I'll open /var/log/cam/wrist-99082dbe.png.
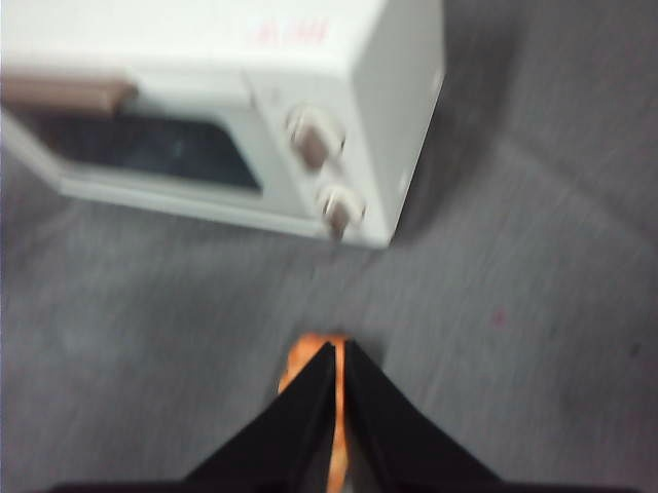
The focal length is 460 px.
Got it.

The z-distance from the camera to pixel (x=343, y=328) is 0.374 meters.
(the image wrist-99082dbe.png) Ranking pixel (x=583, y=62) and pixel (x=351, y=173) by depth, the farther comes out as pixel (x=583, y=62).
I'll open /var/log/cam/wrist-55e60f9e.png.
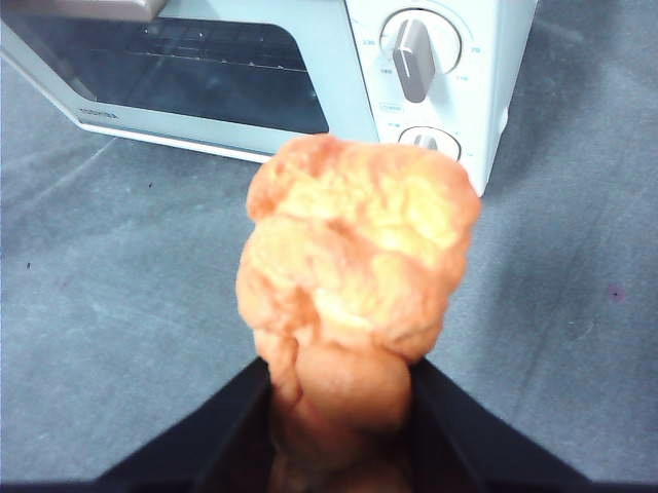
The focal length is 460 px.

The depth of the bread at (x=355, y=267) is 0.091 meters.
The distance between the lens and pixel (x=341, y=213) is 0.096 meters.
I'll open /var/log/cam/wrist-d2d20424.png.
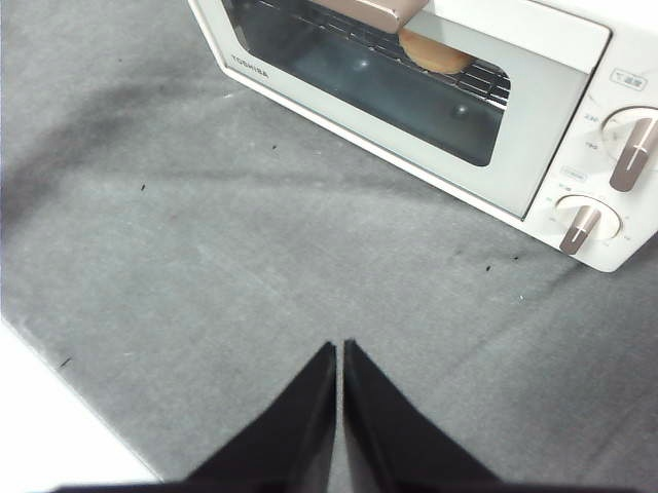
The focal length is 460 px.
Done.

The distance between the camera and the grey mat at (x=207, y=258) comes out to 0.386 meters.
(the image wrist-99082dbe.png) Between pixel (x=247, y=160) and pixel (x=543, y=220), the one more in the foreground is pixel (x=247, y=160).
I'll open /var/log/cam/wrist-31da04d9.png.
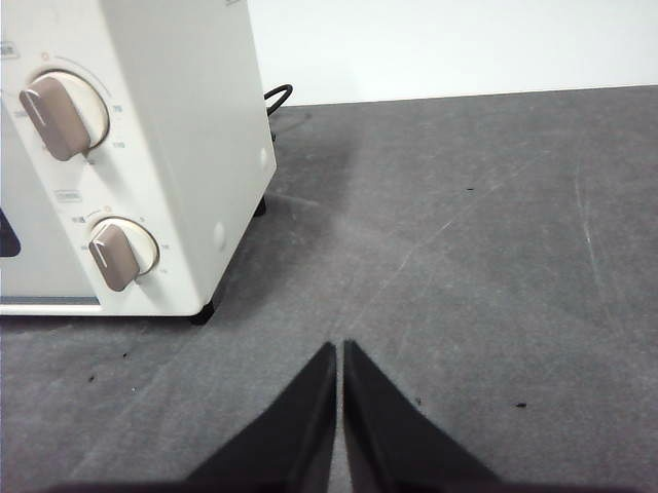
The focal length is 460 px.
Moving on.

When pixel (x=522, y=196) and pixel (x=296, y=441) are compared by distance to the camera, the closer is pixel (x=296, y=441).
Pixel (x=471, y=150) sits 0.511 meters from the camera.
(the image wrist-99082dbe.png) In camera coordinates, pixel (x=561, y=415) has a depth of 0.311 meters.
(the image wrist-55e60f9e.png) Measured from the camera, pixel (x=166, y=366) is 0.337 meters away.
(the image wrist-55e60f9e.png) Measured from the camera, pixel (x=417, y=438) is 0.097 meters away.
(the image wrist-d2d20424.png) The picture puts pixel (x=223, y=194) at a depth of 0.412 meters.
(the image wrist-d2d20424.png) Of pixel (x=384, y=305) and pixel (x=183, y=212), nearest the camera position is pixel (x=384, y=305).
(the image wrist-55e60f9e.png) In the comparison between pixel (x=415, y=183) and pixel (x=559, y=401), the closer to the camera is pixel (x=415, y=183).
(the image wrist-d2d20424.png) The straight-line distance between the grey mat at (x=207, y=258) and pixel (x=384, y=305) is 0.152 meters.
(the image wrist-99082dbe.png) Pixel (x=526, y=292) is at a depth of 0.360 meters.
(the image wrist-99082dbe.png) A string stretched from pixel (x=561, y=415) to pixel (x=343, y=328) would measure 0.164 meters.
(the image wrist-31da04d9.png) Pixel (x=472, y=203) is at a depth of 0.415 meters.
